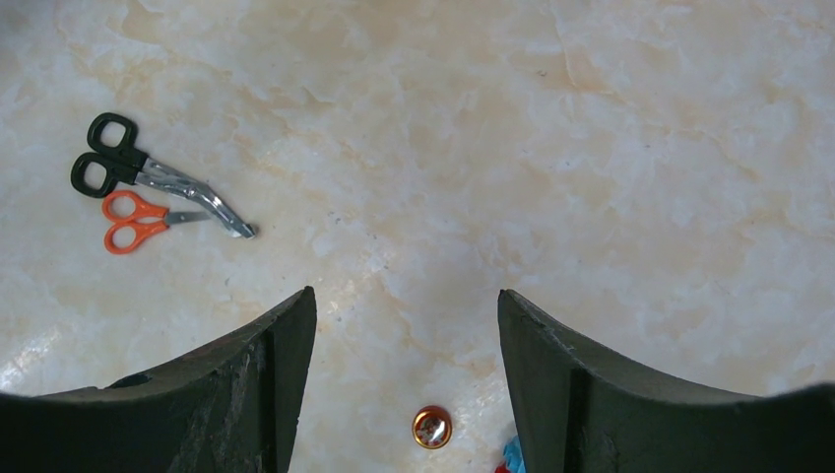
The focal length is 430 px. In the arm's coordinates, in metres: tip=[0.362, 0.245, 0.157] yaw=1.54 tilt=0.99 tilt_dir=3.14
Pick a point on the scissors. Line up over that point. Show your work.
Scissors: pixel (131, 168)
Where the gripper would land: (417, 295)
Offset right in the image ≈ -0.206 m
Offset up in the image ≈ 0.088 m
Image right, in the arm's axes = (cos(yaw), sin(yaw)) = (cos(1.54), sin(1.54)) = (0.031, 1.000)
Image up, in the arm's axes = (-sin(yaw), cos(yaw)) = (-1.000, 0.031)
Move = offset right × image right + offset up × image up = -0.206 × (0.031, 1.000) + 0.088 × (-1.000, 0.031) = (-0.094, -0.203) m
Target = tip + move = (0.362, 0.245) + (-0.094, -0.203) = (0.268, 0.042) m
Distance to move = √((-0.094)² + (-0.203)²) = 0.224 m
Lined up before the move (within 0.02 m)? 0.224 ≥ 0.02, so no
